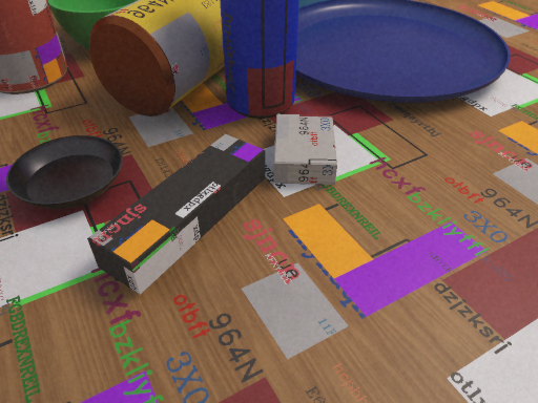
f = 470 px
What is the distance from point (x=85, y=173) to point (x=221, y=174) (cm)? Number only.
9.5

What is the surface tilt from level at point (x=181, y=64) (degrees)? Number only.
79

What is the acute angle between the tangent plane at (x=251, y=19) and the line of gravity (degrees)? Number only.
0

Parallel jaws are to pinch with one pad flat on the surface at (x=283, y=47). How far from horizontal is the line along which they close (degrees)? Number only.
0

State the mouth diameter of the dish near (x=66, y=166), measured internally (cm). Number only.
6.5

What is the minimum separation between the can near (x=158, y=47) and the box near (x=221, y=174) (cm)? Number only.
5.7

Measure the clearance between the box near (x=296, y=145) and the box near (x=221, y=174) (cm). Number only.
0.5

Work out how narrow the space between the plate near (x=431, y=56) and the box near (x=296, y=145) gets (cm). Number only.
4.0

